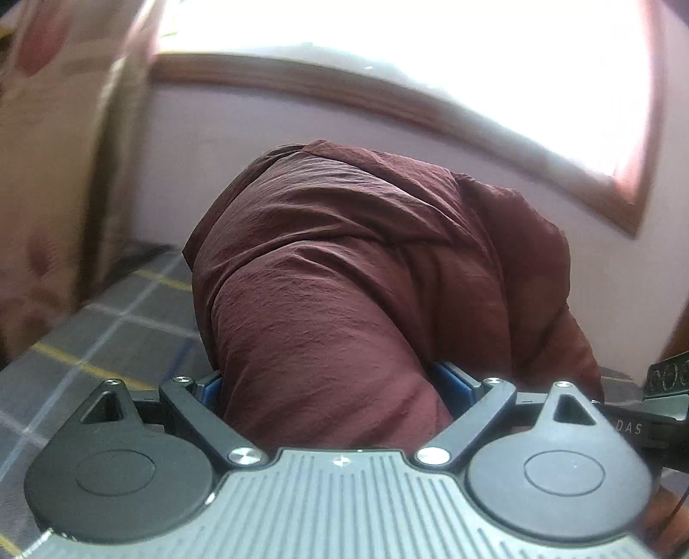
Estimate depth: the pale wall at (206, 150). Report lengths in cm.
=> 52.0 cm
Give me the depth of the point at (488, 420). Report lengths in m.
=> 0.071 m
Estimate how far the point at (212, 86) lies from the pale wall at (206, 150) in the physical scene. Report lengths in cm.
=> 12.8 cm
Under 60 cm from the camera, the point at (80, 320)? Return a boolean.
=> true
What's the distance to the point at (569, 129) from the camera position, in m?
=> 0.521 m
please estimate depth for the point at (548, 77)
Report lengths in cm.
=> 48.0 cm
